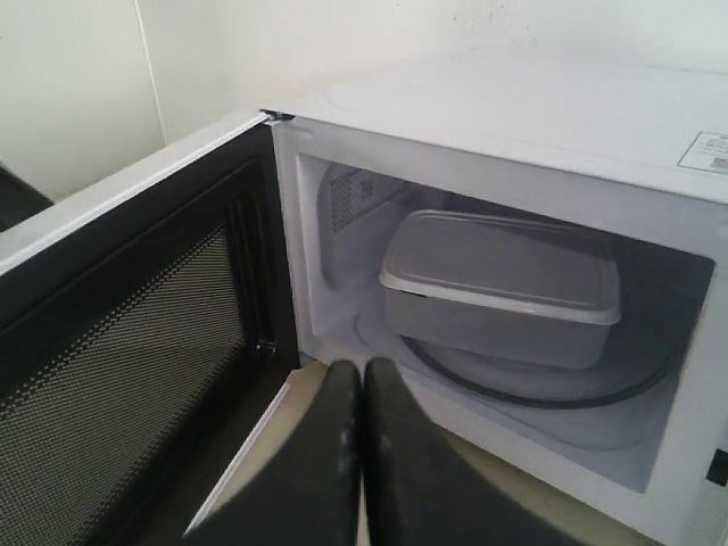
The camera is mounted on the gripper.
Q: How far into the scene is the surface at (465, 363), counting from the camera?
A: I'd estimate 47.3 centimetres.
Q: Need depth of the surface at (547, 245) from the camera.
A: Somewhere near 52.5 centimetres.
Q: The surface at (568, 83) is less than 100 centimetres from camera, true? Yes or no?
A: Yes.
Q: The surface at (465, 363) from the surface at (547, 245), distance?
A: It comes to 14.2 centimetres.
Q: which one is more distant the surface at (345, 403) or the surface at (480, 67)
A: Farther: the surface at (480, 67)
